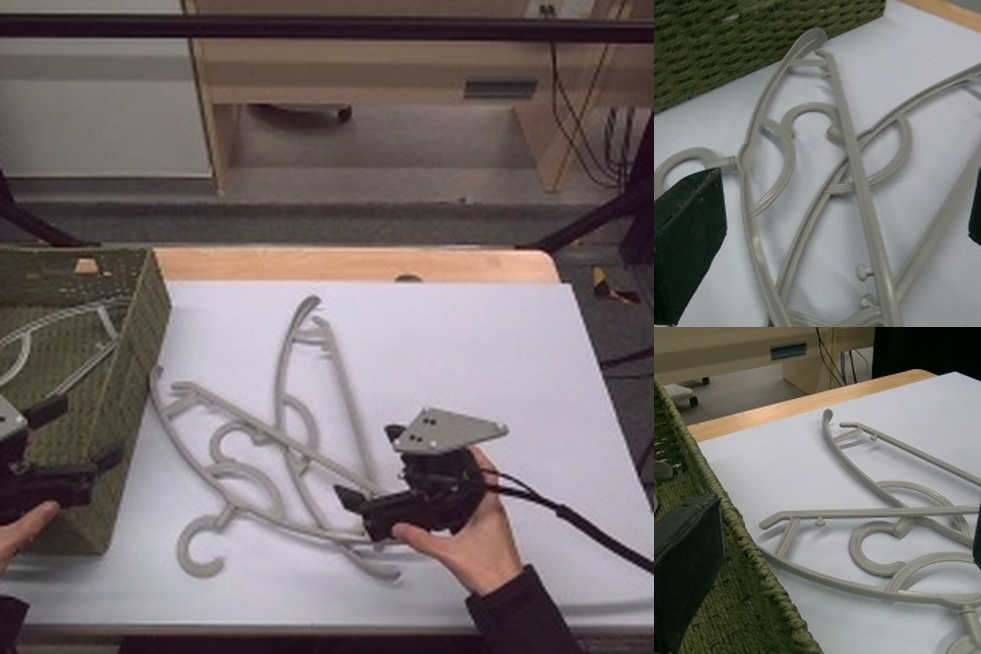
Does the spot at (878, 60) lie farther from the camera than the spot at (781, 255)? yes
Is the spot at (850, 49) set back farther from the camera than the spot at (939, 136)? yes
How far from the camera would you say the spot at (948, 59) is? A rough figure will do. roughly 14 inches
